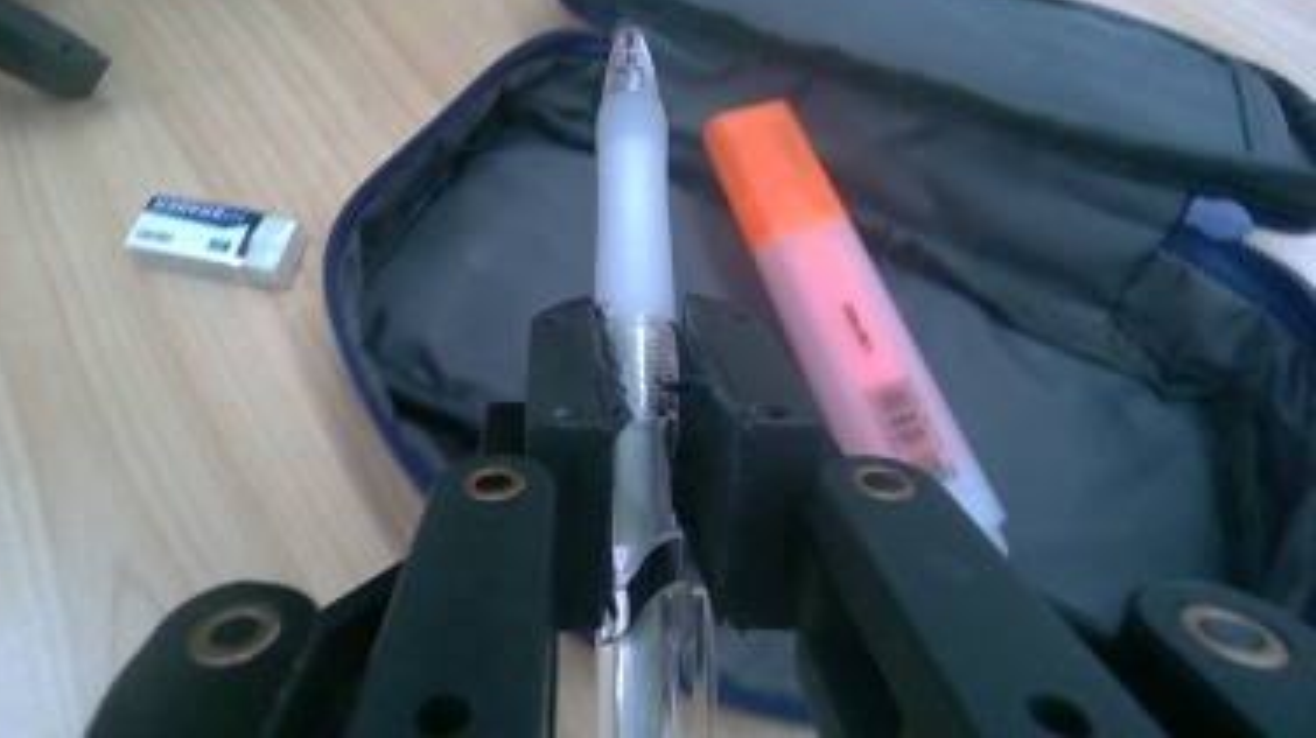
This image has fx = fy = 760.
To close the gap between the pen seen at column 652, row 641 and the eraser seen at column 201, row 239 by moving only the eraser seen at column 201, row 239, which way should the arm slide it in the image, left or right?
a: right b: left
a
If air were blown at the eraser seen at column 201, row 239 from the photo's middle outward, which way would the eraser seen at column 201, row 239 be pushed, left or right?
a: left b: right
a
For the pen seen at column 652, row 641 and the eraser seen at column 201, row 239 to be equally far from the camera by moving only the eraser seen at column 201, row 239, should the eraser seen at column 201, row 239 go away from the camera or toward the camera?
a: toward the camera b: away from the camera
a
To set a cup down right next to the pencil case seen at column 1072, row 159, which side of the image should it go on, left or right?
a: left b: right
b
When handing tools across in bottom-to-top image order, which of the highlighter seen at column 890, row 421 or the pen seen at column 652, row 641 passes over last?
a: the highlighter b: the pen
a
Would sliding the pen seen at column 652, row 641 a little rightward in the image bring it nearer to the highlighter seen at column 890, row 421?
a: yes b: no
a
